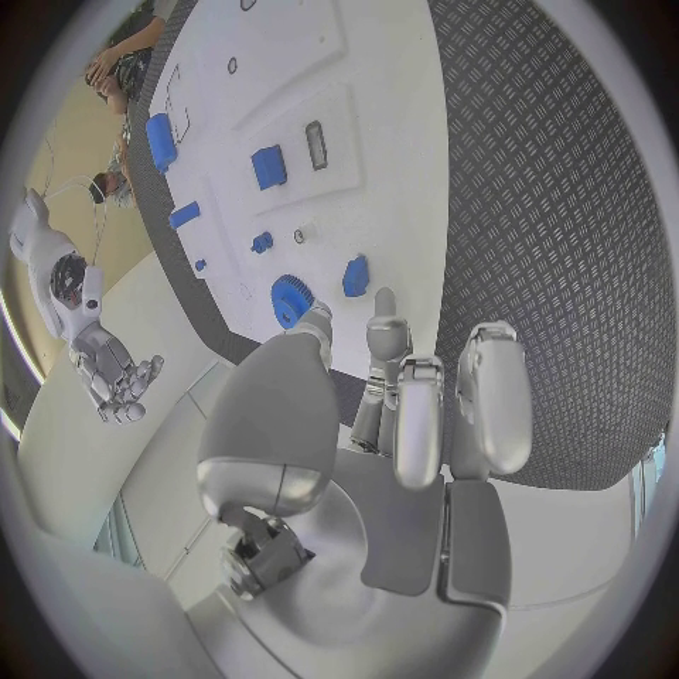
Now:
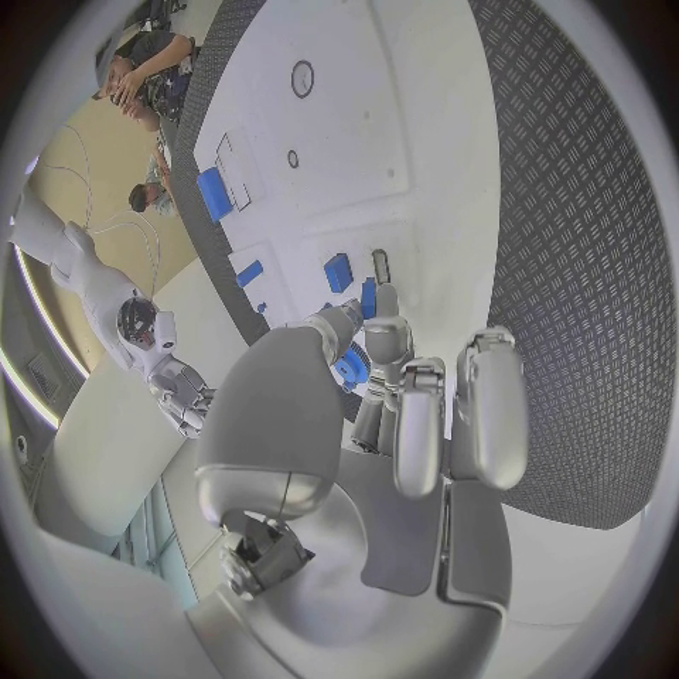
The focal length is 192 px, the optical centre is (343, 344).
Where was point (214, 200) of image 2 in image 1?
[160, 146]
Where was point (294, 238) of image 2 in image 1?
[230, 158]
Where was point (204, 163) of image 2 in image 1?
[155, 110]
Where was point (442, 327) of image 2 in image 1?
[394, 214]
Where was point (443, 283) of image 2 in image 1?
[389, 148]
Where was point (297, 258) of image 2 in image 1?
[233, 183]
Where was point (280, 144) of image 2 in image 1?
[224, 59]
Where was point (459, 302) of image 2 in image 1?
[411, 169]
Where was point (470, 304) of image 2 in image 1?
[425, 169]
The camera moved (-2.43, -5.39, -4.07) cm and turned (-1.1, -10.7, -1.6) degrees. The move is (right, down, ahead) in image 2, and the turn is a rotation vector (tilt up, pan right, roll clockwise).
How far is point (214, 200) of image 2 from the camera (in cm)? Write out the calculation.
Same point in image 1: (160, 146)
Lens distortion: too large to triangulate
Depth ≈ 19.8 cm
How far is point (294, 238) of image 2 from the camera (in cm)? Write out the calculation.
Same point in image 1: (230, 158)
Lens distortion: too large to triangulate
Depth ≈ 18.1 cm
